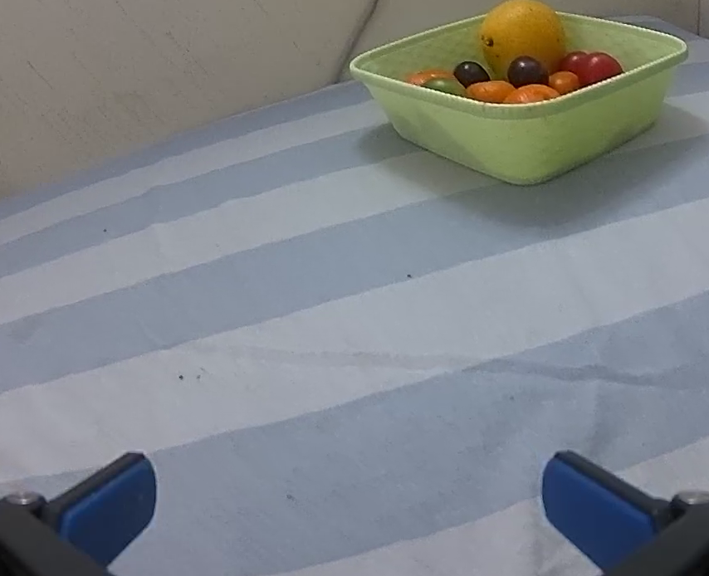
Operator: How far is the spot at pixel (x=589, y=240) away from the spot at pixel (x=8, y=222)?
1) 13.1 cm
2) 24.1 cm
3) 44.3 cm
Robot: 3)
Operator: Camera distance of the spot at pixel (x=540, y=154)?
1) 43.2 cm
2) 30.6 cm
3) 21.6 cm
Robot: 2)
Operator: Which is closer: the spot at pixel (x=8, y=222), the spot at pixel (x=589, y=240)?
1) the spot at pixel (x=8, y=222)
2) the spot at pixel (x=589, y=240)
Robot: 2)
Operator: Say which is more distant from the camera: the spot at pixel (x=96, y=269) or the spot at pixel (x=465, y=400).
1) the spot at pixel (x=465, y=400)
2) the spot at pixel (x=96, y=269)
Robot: 2)
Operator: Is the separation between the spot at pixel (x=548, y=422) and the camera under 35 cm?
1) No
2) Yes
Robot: 2)
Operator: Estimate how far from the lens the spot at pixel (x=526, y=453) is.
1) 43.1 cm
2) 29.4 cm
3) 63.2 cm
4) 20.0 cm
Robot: 4)
